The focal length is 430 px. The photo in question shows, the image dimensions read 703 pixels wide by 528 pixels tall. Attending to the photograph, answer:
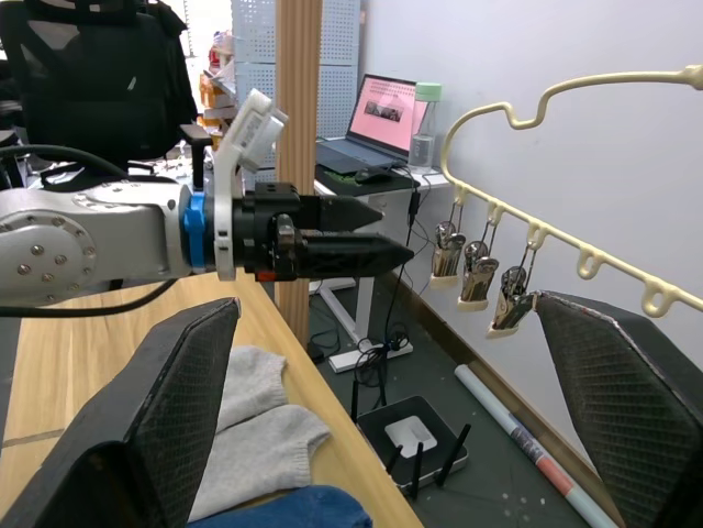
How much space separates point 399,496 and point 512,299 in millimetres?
212

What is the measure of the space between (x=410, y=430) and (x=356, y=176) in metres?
0.700

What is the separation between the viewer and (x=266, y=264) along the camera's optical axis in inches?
10.71

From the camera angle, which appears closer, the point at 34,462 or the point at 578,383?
the point at 578,383

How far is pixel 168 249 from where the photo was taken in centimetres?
25.6

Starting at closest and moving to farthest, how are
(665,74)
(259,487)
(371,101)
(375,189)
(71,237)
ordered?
1. (665,74)
2. (71,237)
3. (259,487)
4. (375,189)
5. (371,101)

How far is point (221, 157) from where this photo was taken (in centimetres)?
26.0

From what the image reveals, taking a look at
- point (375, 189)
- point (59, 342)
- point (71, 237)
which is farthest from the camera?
point (375, 189)

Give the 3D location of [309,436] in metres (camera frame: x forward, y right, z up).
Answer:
(0.393, -0.043, -0.161)

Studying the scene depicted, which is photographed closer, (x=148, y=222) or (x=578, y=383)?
(x=578, y=383)

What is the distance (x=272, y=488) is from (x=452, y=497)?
823 millimetres

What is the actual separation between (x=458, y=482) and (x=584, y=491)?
1.021 feet

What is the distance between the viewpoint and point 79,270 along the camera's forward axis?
0.222m

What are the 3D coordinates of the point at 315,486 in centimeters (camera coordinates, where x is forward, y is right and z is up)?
(35.5, -3.3, -18.8)

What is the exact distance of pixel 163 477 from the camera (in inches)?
2.56

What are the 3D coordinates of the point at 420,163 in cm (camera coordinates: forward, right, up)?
(136.5, 20.5, 31.0)

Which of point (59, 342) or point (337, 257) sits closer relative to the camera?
point (337, 257)

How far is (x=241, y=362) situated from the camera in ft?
1.547

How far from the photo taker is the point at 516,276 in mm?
267

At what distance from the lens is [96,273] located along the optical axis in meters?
0.231

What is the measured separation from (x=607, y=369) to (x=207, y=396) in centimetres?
7.5

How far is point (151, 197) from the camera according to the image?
9.70 inches

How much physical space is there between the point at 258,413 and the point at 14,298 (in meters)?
0.260
